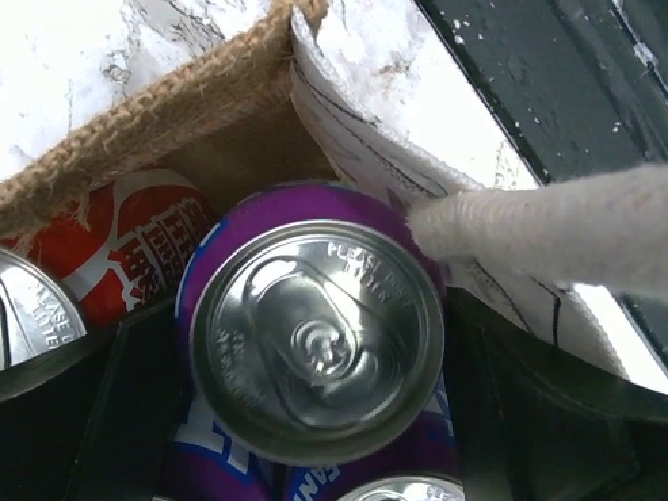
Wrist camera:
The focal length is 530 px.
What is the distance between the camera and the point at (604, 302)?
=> 24.4 cm
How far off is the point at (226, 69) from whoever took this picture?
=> 7.5 cm
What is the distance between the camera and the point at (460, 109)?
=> 22.3 cm
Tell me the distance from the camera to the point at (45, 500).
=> 7.6 cm
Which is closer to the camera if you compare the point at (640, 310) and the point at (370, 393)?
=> the point at (370, 393)
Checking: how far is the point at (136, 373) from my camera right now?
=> 10.9 cm
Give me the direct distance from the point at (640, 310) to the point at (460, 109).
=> 12.8 cm
